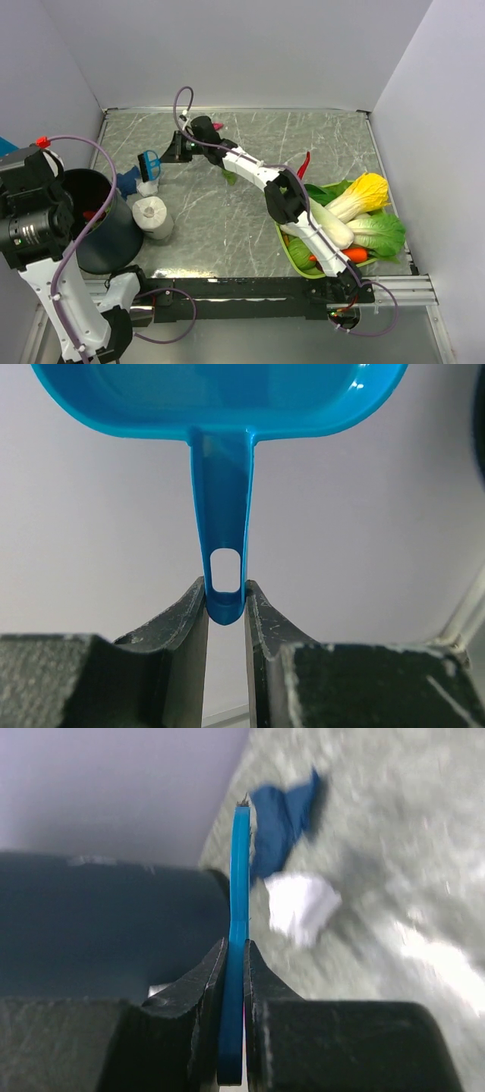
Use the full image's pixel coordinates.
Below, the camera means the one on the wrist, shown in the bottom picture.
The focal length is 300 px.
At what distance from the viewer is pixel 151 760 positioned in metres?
0.378

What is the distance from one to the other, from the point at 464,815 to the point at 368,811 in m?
0.066

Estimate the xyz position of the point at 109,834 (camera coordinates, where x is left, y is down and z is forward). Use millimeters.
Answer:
(202, -107, 430)

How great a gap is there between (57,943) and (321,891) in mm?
232

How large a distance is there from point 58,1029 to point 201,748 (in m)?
0.419

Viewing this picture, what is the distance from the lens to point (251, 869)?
34.8cm

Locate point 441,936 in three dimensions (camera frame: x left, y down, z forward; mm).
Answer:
(-116, 17, 177)

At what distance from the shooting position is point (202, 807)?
17.59 inches

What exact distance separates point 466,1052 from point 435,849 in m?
0.119

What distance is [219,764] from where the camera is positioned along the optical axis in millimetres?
407

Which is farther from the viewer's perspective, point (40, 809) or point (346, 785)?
point (40, 809)

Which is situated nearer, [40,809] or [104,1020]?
[104,1020]

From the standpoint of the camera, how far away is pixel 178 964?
12.49 inches

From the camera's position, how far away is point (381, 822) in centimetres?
21.3

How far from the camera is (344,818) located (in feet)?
0.792

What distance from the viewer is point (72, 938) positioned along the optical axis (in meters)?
0.265

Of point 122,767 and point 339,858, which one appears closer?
point 339,858

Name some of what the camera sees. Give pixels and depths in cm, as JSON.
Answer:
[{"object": "blue brush", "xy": [240, 879], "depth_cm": 14.3}]
